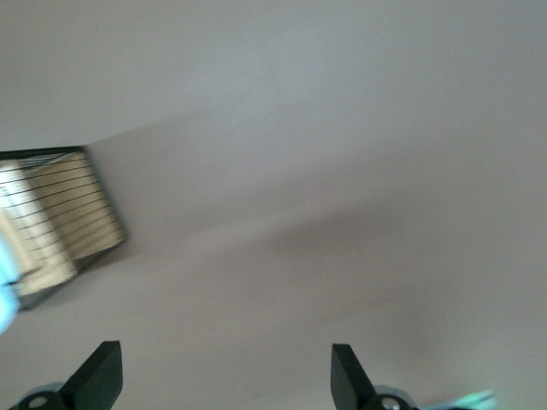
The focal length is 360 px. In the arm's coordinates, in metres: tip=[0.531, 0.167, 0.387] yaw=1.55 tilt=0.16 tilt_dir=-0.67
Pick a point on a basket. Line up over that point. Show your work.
Basket: pixel (57, 223)
Spot straight below the gripper: (268, 200)
Offset right in the picture ~ -0.249 m
Offset up in the picture ~ -0.003 m
Picture right, in the arm's axes = (cos(yaw), sin(yaw)) = (cos(1.55), sin(1.55)) = (0.021, 1.000)
Picture up, in the arm's axes = (-sin(yaw), cos(yaw)) = (-1.000, 0.021)
Move = offset right * picture right + offset up * picture up = -0.249 * (0.021, 1.000) + (-0.003) * (-1.000, 0.021) = (-0.002, -0.249) m
New position = tip + move = (0.531, 0.167) + (-0.002, -0.249) = (0.529, -0.082) m
Length of the move = sqrt((-0.002)**2 + (-0.249)**2) = 0.249 m
Lined up already (within 0.02 m)? 0.249 >= 0.02, so no
